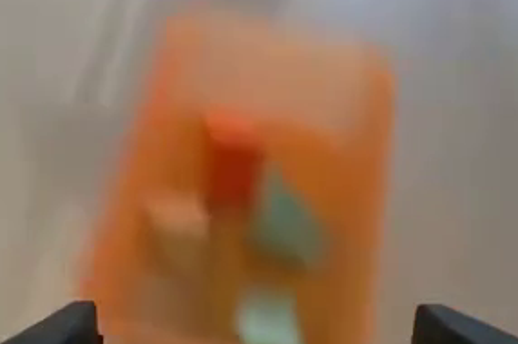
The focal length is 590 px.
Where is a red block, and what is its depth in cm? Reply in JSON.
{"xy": [230, 133], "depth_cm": 34.1}
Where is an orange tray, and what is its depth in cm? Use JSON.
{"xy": [312, 84], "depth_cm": 35.6}
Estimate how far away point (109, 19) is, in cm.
40.3
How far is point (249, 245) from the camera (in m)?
0.33
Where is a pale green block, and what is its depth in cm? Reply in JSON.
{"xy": [267, 328], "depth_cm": 28.2}
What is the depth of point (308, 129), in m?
0.38
